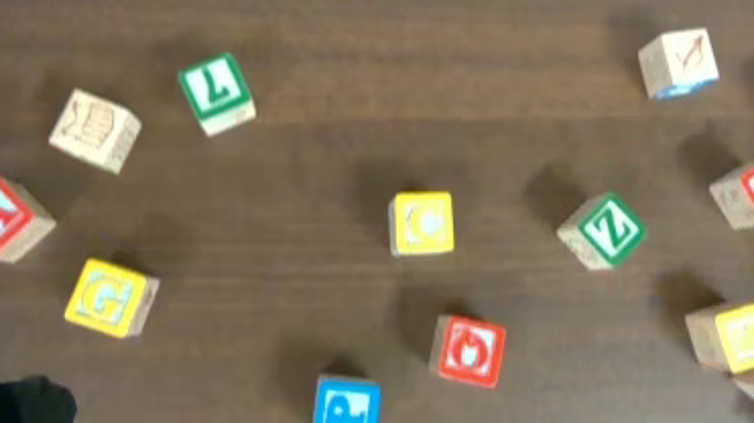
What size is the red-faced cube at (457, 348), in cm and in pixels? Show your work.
Actual size ≈ 3.7 cm
Endpoints: (433, 343), (502, 358)
Apparent size = √((502 − 433)² + (358 − 343)²) = 71 px
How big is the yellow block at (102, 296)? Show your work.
Actual size ≈ 3.2 cm
Endpoints: (75, 288), (137, 308)
Apparent size = √((137 − 75)² + (308 − 288)²) = 65 px
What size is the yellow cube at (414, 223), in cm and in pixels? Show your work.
Actual size ≈ 3.2 cm
Endpoints: (391, 225), (452, 221)
Apparent size = √((452 − 391)² + (225 − 221)²) = 61 px
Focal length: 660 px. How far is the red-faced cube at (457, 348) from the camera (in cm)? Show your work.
Distance = focal length × actual size / apparent size = 660 × 3.7 / 71 = 34.4 cm
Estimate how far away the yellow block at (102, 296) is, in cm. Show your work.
Distance = focal length × actual size / apparent size = 660 × 3.2 / 65 = 32.5 cm
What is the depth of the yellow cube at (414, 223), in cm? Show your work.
Distance = focal length × actual size / apparent size = 660 × 3.2 / 61 = 34.6 cm
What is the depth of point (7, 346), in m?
0.342
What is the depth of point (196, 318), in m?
0.356
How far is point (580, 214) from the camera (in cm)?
37.0
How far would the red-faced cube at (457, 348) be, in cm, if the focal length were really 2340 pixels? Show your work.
Distance = focal length × actual size / apparent size = 2340 × 3.7 / 71 = 121.9 cm
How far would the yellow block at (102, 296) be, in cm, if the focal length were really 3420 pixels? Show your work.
Distance = focal length × actual size / apparent size = 3420 × 3.2 / 65 = 168.4 cm
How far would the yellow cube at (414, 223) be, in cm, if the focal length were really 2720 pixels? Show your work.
Distance = focal length × actual size / apparent size = 2720 × 3.2 / 61 = 142.7 cm
